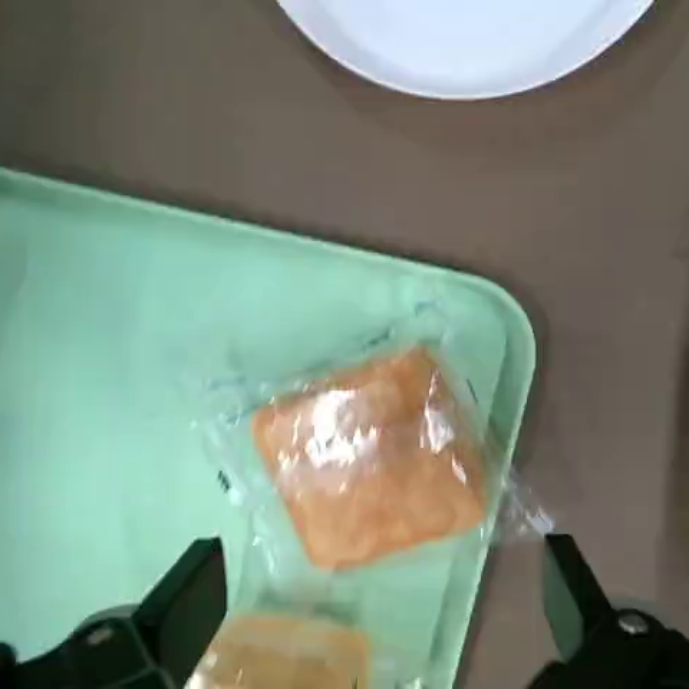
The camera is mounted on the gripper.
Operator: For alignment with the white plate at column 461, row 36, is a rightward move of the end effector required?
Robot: yes
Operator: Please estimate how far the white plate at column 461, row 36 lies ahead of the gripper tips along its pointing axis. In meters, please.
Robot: 0.100
